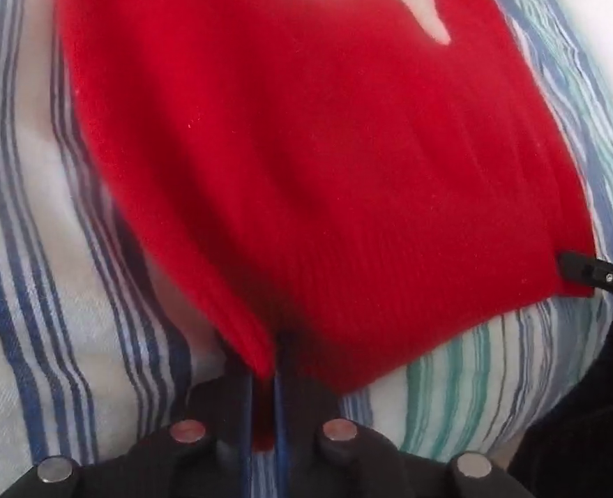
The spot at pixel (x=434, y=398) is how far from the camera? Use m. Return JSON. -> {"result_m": 0.148}
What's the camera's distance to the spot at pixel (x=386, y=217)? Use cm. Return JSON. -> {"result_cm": 14.2}
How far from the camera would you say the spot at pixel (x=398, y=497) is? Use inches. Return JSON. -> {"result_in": 2.4}
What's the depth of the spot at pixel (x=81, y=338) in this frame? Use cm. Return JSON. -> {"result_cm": 8.7}
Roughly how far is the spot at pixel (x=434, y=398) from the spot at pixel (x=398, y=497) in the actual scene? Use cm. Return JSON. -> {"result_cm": 9.5}
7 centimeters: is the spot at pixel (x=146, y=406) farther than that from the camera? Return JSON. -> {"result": true}
